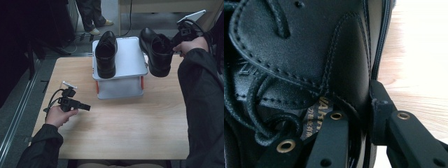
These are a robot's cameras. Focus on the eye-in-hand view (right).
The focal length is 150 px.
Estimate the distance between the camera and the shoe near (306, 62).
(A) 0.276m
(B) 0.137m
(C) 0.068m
C

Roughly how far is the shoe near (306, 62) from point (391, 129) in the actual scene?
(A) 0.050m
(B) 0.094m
A

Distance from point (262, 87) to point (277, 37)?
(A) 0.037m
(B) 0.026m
B

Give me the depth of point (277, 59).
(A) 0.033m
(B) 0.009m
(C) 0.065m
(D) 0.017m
C

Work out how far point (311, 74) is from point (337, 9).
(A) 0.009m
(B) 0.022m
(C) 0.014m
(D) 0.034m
D

